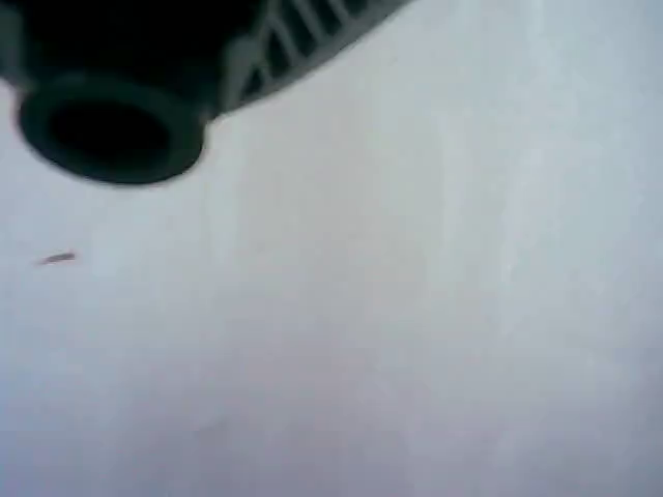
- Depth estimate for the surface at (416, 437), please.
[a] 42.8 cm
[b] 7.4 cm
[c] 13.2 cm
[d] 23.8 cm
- d
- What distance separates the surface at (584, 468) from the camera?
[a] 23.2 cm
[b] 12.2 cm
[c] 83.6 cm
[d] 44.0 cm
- a
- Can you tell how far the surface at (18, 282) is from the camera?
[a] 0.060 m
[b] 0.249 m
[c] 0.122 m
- b
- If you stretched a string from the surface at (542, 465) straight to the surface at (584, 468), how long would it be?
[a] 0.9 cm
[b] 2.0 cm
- b
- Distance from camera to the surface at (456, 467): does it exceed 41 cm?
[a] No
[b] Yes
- a
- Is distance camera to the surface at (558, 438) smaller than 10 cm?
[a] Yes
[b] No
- b
